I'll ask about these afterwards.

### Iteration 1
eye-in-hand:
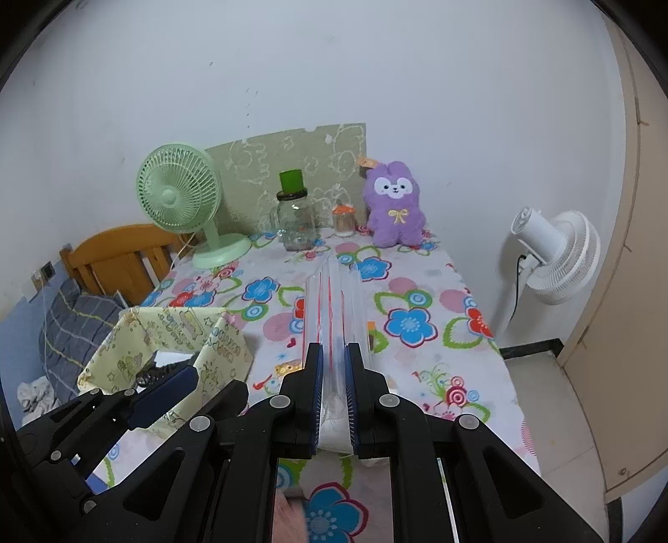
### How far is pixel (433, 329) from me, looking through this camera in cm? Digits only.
35.8


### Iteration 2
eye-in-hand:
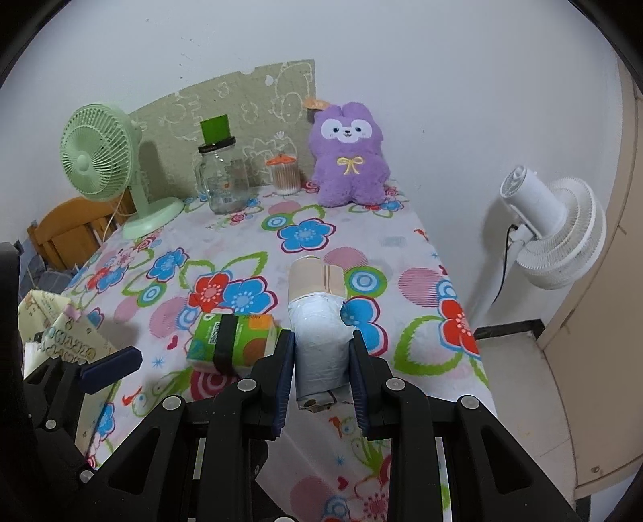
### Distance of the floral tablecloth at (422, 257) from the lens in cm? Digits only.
29.5

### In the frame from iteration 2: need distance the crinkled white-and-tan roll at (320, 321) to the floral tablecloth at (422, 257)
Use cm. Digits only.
22.2

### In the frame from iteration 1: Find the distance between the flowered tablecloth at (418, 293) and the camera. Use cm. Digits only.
43.4


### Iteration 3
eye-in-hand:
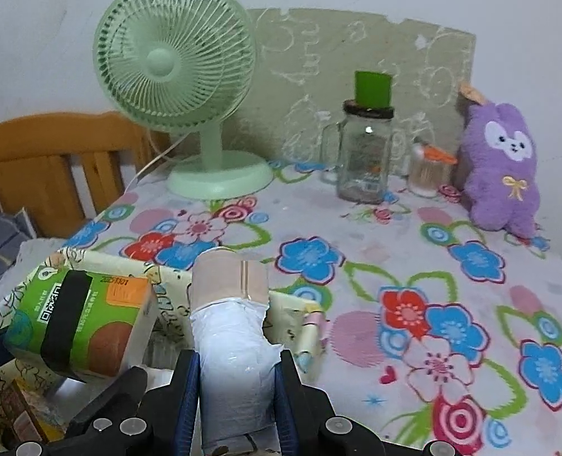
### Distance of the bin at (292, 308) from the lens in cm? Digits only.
18.1


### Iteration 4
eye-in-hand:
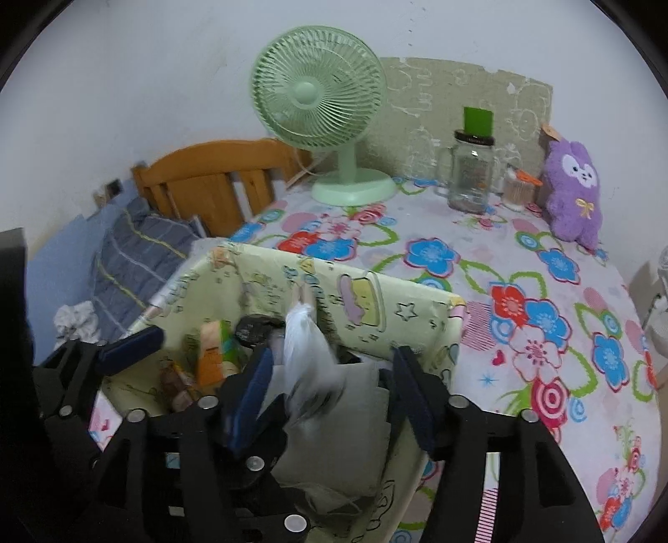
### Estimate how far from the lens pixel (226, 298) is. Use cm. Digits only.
21.8

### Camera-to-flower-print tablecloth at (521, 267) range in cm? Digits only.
28.5

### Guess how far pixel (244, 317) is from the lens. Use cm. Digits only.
19.6

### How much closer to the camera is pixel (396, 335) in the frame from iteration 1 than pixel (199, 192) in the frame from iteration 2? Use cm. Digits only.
20.5

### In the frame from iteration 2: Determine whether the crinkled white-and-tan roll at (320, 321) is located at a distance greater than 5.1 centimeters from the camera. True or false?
true

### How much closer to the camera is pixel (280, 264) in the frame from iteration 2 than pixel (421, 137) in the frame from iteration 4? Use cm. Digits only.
15.9

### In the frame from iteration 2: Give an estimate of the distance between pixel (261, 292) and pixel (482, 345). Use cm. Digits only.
110.1

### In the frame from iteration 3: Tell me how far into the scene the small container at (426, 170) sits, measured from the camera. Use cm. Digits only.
50.8

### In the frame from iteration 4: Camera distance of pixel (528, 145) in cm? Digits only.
35.8

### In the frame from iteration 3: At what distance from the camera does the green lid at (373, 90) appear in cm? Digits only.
42.5

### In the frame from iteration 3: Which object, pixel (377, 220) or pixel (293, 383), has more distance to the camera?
pixel (377, 220)

